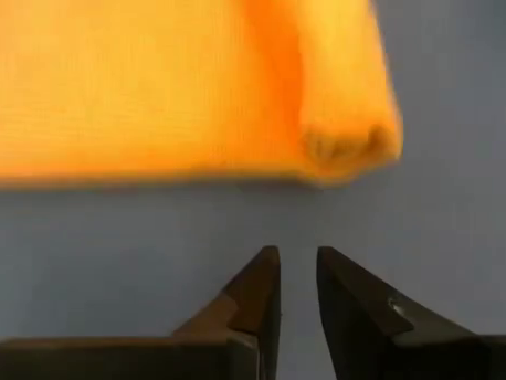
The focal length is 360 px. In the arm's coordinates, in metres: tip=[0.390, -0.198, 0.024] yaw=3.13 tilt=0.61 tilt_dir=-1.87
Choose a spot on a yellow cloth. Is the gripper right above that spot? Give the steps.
Yellow cloth: at (71, 90)
Where the gripper would land: (277, 268)
Offset right in the image ≈ -0.076 m
Offset up in the image ≈ 0.059 m
Image right, in the arm's axes = (cos(yaw), sin(yaw)) = (cos(3.13), sin(3.13)) = (-1.000, 0.012)
Image up, in the arm's axes = (-sin(yaw), cos(yaw)) = (-0.012, -1.000)
Move = offset right × image right + offset up × image up = -0.076 × (-1.000, 0.012) + 0.059 × (-0.012, -1.000) = (0.075, -0.060) m
New position = tip + move = (0.390, -0.198) + (0.075, -0.060) = (0.465, -0.258) m
Distance to move = √(0.075² + (-0.060)²) = 0.096 m
Lined up (within 0.02 m)? 0.096 ≥ 0.02, so no
